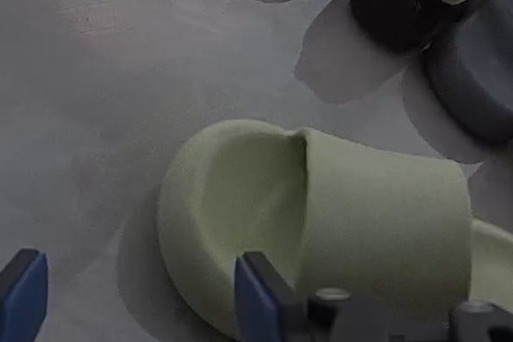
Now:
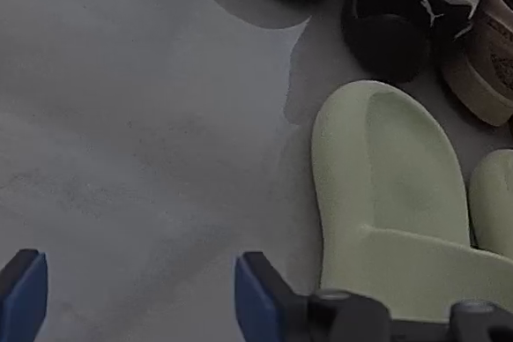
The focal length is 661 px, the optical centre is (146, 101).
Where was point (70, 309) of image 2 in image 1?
out of view
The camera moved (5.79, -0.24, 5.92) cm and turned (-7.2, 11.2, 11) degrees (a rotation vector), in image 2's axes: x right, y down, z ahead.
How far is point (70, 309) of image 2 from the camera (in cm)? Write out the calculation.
Match in image 1: out of view, so can't triangulate
Estimated depth ≈ 23.0 cm
